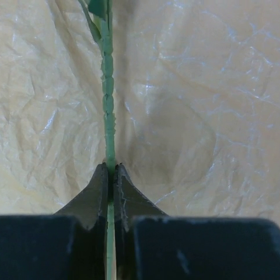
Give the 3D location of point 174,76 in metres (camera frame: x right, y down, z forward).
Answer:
(0.018, -0.034, 0.135)

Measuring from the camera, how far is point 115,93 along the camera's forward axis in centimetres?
13.5

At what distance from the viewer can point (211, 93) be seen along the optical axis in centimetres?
13.8

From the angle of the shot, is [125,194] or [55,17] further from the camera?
[55,17]

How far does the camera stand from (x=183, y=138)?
5.59 inches

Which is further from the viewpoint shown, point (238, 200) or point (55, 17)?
point (238, 200)

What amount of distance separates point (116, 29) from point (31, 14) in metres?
0.04

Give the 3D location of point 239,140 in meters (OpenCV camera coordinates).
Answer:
(0.054, 0.000, 0.143)

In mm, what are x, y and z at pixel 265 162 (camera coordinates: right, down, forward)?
(68, 12, 145)

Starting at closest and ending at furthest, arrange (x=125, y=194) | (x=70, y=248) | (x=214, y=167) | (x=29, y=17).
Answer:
(x=70, y=248) → (x=125, y=194) → (x=29, y=17) → (x=214, y=167)

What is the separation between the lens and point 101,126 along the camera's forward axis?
0.456 feet

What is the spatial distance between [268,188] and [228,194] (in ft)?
0.07

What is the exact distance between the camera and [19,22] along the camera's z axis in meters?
0.12

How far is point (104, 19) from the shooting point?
0.388 feet

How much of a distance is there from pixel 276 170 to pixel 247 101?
42mm

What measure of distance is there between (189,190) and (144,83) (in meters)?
0.07

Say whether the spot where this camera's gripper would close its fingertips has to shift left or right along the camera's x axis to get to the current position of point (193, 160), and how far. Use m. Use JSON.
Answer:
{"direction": "right", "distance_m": 0.047}

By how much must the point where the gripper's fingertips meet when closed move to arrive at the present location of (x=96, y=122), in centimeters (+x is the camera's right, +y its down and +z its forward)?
(-0.7, -2.7, -1.0)

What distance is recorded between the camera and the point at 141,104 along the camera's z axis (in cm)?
13.7

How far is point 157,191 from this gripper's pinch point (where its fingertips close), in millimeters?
30

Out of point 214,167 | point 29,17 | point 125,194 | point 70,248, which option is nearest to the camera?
point 70,248

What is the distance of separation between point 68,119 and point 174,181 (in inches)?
2.76

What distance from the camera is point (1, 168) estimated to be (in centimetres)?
14.1

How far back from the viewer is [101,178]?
0.379ft

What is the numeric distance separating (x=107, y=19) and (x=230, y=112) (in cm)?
8.0

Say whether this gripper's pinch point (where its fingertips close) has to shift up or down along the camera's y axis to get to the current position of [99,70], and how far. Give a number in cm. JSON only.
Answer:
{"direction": "up", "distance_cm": 5.4}

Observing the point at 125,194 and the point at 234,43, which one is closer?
the point at 125,194
